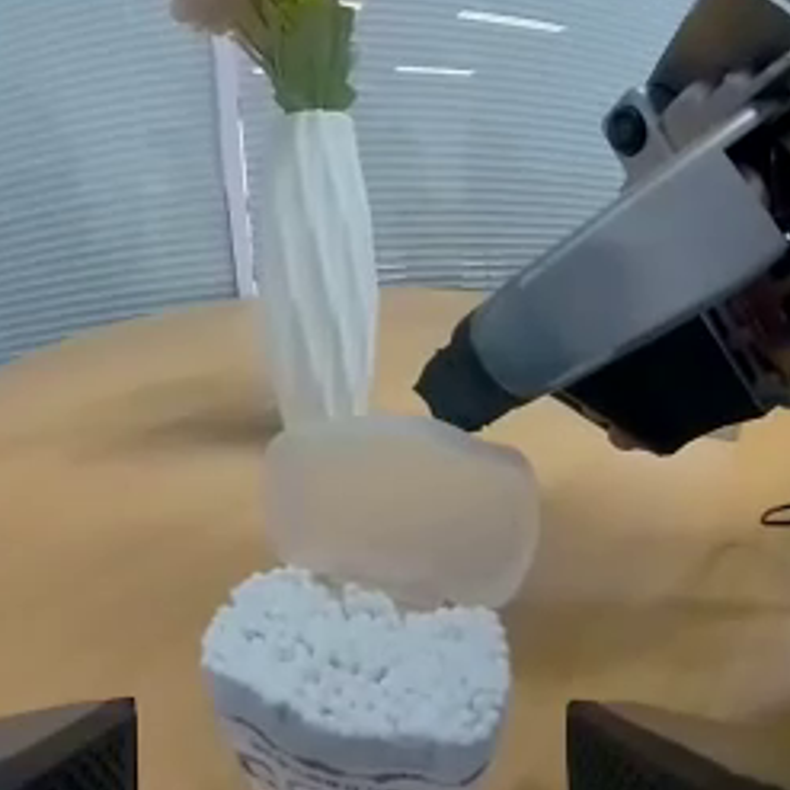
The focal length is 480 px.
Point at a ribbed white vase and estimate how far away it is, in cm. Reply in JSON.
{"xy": [315, 238], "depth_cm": 24.3}
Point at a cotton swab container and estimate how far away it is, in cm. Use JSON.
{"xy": [356, 670], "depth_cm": 9.9}
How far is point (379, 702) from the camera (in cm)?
9.1
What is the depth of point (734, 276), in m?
0.082
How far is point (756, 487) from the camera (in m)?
0.274
